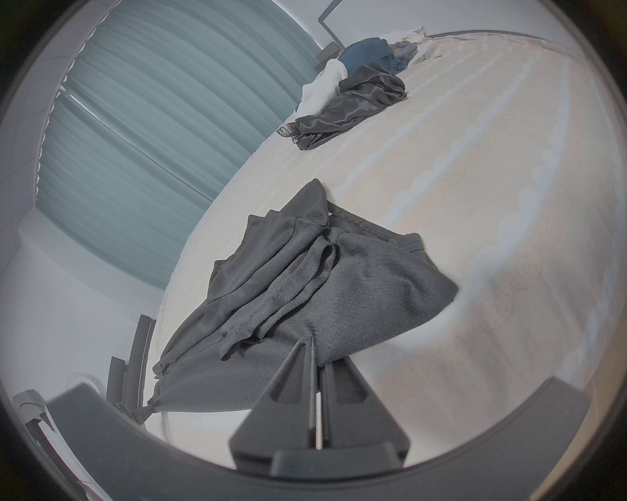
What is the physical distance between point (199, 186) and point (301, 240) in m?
1.746

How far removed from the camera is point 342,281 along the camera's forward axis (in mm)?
110

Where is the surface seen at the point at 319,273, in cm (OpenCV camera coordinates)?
(0.5, 1.7, 12.6)

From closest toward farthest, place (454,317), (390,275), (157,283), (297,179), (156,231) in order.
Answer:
(454,317) < (390,275) < (297,179) < (156,231) < (157,283)

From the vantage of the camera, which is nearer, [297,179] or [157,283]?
[297,179]

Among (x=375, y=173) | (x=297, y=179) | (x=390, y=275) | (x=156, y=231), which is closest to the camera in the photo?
(x=390, y=275)

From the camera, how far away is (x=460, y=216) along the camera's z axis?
86mm

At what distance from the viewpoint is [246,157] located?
1353 mm

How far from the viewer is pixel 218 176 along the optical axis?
1.380 metres

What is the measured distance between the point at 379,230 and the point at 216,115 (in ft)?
5.590

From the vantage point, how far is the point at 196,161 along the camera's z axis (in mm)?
1240

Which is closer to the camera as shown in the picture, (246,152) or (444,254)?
(444,254)

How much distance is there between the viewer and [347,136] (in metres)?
0.241

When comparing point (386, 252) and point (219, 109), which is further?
point (219, 109)

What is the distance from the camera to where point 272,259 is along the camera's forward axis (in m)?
0.164

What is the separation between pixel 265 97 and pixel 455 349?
5.765 ft

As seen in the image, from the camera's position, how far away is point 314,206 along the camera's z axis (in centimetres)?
16.5

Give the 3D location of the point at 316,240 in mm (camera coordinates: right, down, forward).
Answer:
(3, -8, 140)

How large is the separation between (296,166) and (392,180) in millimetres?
223

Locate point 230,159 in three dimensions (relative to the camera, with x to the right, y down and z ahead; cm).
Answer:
(-74.8, -82.2, 132.5)

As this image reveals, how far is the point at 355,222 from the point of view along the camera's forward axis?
135mm

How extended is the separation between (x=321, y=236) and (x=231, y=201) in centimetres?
56.9

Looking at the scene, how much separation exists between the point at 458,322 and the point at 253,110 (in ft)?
5.656
